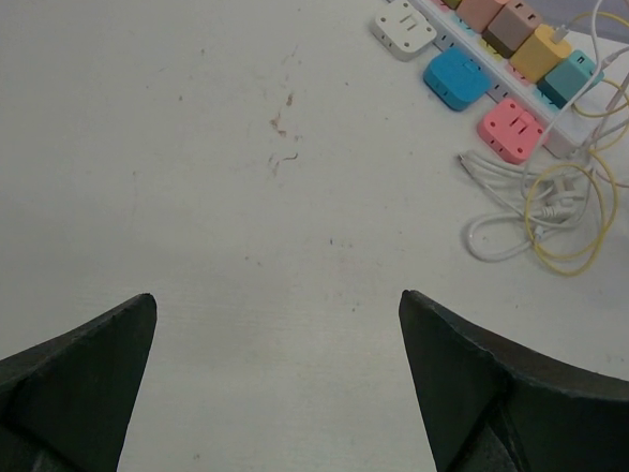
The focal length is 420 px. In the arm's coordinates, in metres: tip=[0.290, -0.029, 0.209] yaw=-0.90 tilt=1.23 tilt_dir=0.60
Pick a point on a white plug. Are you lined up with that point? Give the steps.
White plug: at (400, 27)
Where the gripper would land if lowered straight down: (243, 353)
Offset right in the picture ≈ 0.159 m
Offset up in the picture ≈ 0.355 m
Picture right, in the arm's axes = (cos(yaw), sin(yaw)) = (cos(-0.90), sin(-0.90)) = (0.622, -0.783)
Picture up, in the arm's axes = (-sin(yaw), cos(yaw)) = (0.783, 0.622)
Move = offset right * picture right + offset up * picture up = 0.159 * (0.622, -0.783) + 0.355 * (0.783, 0.622) = (0.377, 0.096) m
Goal = tip + move = (0.290, -0.029) + (0.377, 0.096) = (0.667, 0.067) m
Length of the move = sqrt(0.377^2 + 0.096^2) = 0.389 m
Lined up (within 0.02 m)? 0.389 >= 0.02, so no
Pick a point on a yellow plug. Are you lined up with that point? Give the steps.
Yellow plug: at (541, 54)
Where the gripper would land if lowered straight down: (243, 353)
Offset right in the picture ≈ 0.295 m
Offset up in the picture ≈ 0.301 m
Picture right, in the arm's axes = (cos(yaw), sin(yaw)) = (cos(-0.90), sin(-0.90)) = (0.622, -0.783)
Picture up, in the arm's axes = (-sin(yaw), cos(yaw)) = (0.783, 0.622)
Move = offset right * picture right + offset up * picture up = 0.295 * (0.622, -0.783) + 0.301 * (0.783, 0.622) = (0.419, -0.044) m
Goal = tip + move = (0.290, -0.029) + (0.419, -0.044) = (0.709, -0.073) m
Length of the move = sqrt(0.419^2 + (-0.044)^2) = 0.421 m
Lined up (within 0.02 m)? 0.421 >= 0.02, so no
